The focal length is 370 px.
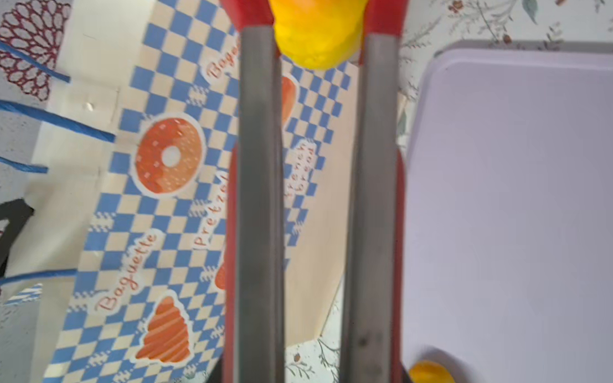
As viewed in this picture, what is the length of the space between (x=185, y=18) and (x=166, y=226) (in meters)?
0.125

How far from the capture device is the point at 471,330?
1.140 ft

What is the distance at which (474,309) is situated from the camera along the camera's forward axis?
34.6 cm

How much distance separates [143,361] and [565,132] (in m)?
0.374

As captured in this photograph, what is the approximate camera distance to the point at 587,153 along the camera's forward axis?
0.969 feet

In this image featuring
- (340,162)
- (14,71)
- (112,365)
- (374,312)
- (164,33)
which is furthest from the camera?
(14,71)

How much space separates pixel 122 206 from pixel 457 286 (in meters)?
0.291

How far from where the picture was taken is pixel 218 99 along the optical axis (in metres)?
0.242

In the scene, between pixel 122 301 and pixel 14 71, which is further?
pixel 14 71

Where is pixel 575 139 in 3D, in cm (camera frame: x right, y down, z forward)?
(22.1, -4.1, 30.0)

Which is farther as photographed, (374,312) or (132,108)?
(132,108)

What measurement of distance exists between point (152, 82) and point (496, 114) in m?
0.294

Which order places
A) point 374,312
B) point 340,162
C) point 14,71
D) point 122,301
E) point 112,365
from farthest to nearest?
point 14,71 > point 340,162 > point 112,365 > point 122,301 > point 374,312

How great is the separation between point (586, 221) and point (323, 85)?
0.760 ft

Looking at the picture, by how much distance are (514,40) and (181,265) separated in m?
0.340

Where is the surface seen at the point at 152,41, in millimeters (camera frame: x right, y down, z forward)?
(-87, -79, 201)

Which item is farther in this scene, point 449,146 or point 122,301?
point 449,146

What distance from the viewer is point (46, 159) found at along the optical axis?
0.313 meters

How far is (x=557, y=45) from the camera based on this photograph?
31.1cm

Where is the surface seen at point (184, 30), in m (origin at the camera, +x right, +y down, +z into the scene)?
(-0.072, -0.089, 0.209)

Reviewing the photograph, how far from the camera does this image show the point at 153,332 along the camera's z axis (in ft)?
0.918

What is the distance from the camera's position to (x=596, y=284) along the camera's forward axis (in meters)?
0.292

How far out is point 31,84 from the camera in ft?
2.066
